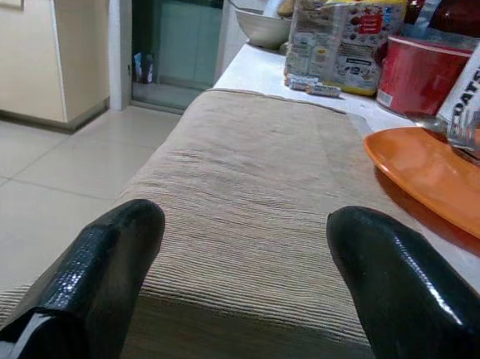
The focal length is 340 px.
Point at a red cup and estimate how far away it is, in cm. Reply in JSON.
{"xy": [422, 70], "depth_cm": 39.3}
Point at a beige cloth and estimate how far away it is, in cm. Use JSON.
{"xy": [244, 303], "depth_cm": 14.5}
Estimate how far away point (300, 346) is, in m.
0.144
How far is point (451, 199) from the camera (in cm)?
24.0
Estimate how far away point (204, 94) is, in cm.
40.1
